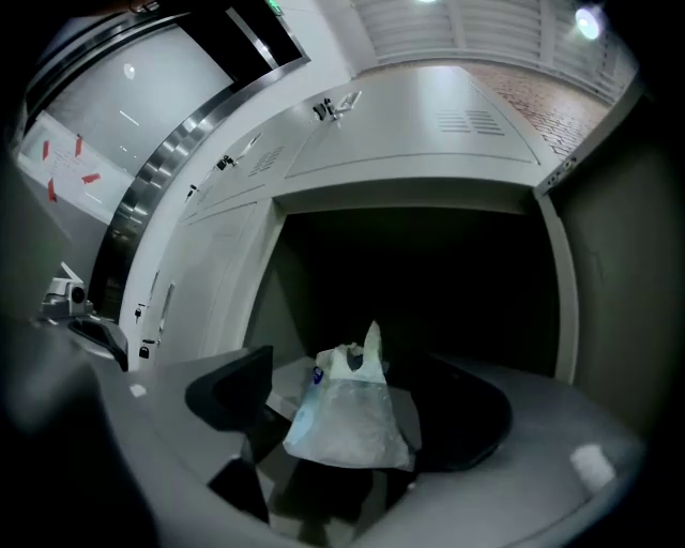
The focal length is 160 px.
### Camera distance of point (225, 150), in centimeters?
54.7

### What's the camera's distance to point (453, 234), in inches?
6.1

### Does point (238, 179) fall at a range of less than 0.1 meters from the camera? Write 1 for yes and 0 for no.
0

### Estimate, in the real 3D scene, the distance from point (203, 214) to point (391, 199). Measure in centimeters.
38.1

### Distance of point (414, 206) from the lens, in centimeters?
12.9

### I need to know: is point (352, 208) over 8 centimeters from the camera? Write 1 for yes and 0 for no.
1

